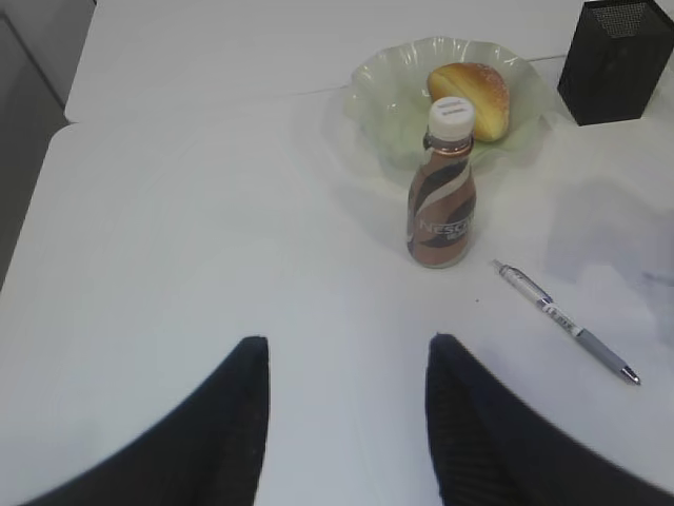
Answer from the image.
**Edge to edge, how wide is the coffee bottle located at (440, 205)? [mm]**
47 mm.

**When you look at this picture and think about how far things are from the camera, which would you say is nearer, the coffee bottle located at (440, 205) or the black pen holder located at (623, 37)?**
The coffee bottle.

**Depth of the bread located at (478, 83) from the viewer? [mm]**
546 mm.

